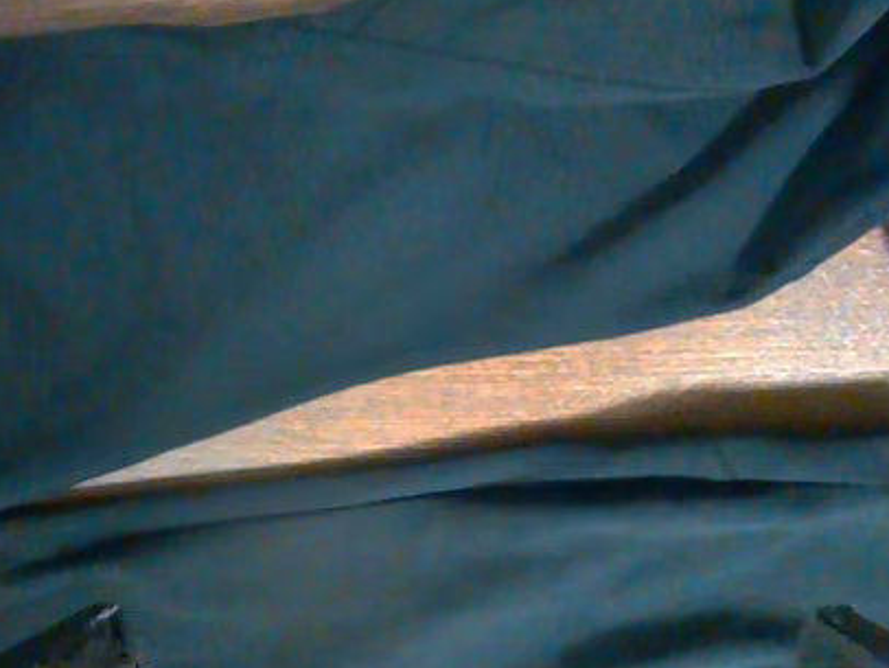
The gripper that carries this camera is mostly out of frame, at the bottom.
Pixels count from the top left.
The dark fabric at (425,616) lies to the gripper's left.
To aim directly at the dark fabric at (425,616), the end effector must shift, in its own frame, down.
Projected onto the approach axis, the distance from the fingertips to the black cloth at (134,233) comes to 18.7 centimetres.
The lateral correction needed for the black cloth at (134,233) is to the left.
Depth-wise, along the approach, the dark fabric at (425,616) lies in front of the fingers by 13.9 centimetres.
